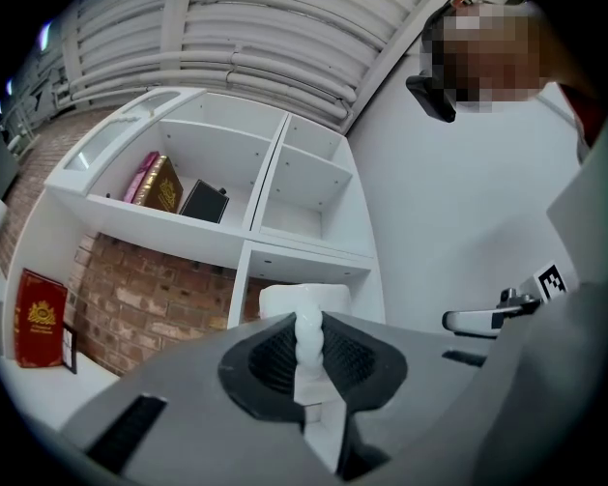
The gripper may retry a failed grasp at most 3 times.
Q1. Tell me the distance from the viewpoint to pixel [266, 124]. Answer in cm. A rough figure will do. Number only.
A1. 55

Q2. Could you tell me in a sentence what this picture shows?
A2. A gripper with dark ridged jaws holds a white object in front of a white shelving unit that has a few books on it, with a person partly visible at the upper right.

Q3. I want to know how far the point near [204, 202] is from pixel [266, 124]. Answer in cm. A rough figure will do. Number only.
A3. 54

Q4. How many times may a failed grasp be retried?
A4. At most 3 times

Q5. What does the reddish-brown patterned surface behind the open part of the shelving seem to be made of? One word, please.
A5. Brick

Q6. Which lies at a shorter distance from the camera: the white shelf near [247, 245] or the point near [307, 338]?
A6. point near [307, 338]

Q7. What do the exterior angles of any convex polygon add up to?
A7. They add up to 360 degrees, taking one at each vertex.

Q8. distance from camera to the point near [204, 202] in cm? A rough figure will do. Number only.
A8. 28

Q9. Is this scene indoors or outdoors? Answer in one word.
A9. Indoors

